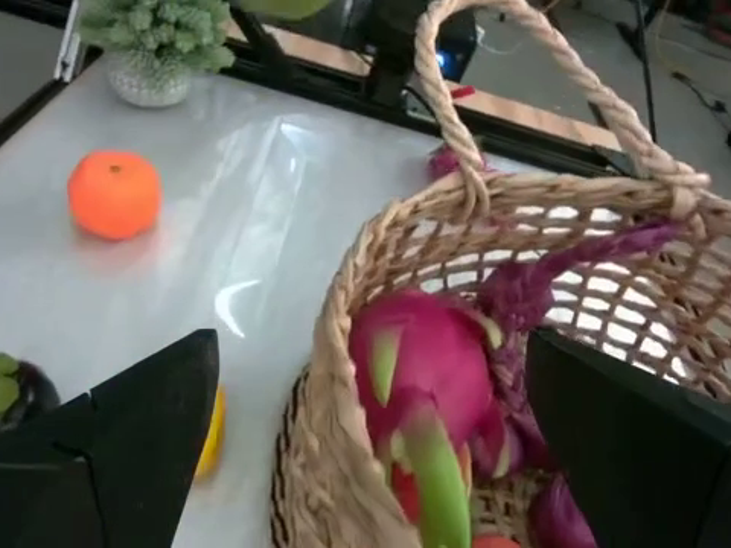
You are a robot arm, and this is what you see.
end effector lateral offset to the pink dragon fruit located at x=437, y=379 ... right 4.0 cm
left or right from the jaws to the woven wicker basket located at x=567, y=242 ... right
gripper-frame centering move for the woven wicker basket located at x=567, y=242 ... right 12.5 cm, down 3.1 cm
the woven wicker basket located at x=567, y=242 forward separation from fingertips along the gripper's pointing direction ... 18.1 cm
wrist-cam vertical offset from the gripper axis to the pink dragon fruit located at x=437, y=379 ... down 8.2 cm
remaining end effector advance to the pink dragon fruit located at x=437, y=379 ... 11.6 cm
